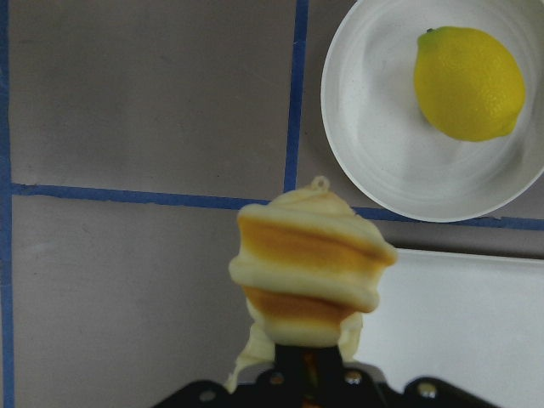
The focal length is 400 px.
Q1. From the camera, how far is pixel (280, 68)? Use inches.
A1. Somewhere near 12.8 in.

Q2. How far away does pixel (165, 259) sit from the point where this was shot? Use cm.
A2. I'd say 34.3 cm.

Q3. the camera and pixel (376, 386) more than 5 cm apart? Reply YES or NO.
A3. YES

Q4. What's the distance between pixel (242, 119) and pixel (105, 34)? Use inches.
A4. I get 5.0 in.

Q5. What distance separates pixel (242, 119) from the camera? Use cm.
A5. It's about 32.9 cm away.

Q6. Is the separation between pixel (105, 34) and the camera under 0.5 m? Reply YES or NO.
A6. YES

